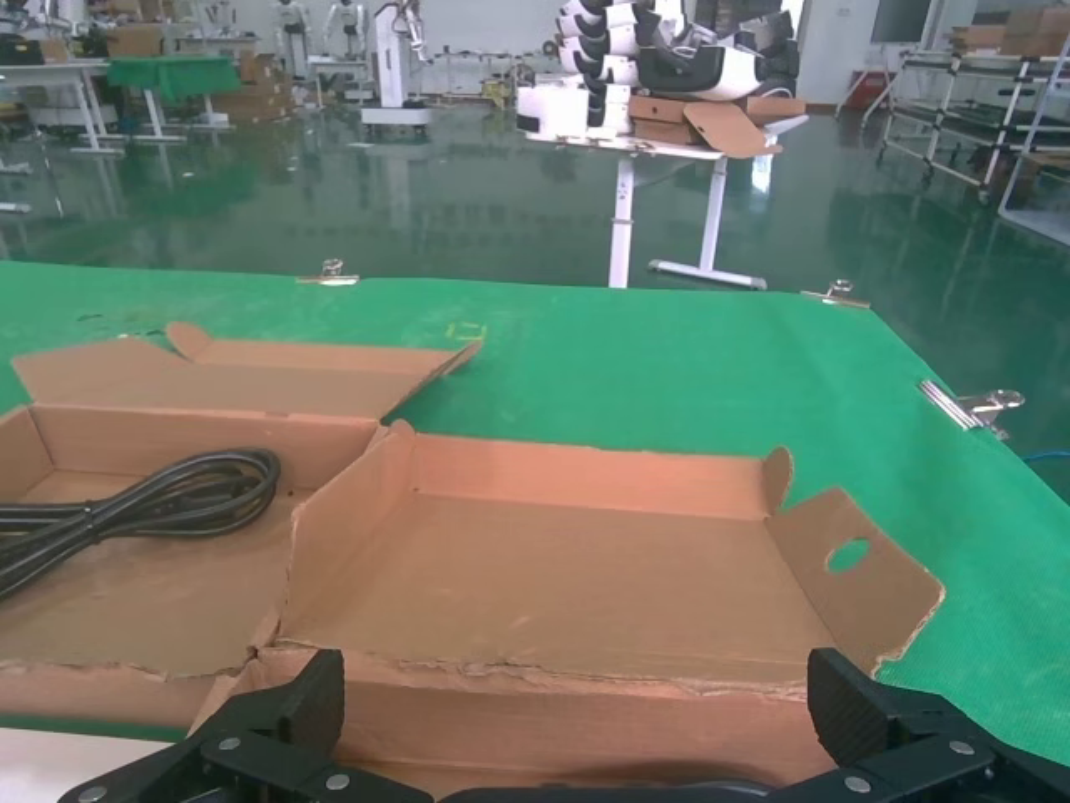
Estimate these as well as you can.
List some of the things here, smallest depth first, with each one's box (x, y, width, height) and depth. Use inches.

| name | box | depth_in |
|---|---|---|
| white table | [0, 728, 167, 75] | 10.3 |
| open cardboard box | [202, 423, 741, 372] | 11.7 |
| open cardboard box | [0, 325, 475, 403] | 12.6 |
| coiled black cable | [0, 448, 281, 151] | 14.9 |
| metal binder clip | [920, 380, 105, 60] | 19.8 |
| green covered table | [0, 263, 1070, 500] | 22.4 |
| metal binder clip | [802, 279, 69, 29] | 29.5 |
| metal binder clip | [298, 258, 61, 28] | 30.1 |
| white table | [525, 115, 283, 174] | 60.2 |
| white robot part | [599, 55, 41, 32] | 61.1 |
| white robot part | [517, 84, 73, 53] | 61.6 |
| white robot | [361, 0, 70, 127] | 154.3 |
| white table | [0, 59, 122, 97] | 158.1 |
| metal shelf rack | [878, 52, 192, 150] | 160.5 |
| green covered table | [107, 55, 134, 87] | 167.6 |
| white table | [308, 55, 65, 54] | 201.1 |

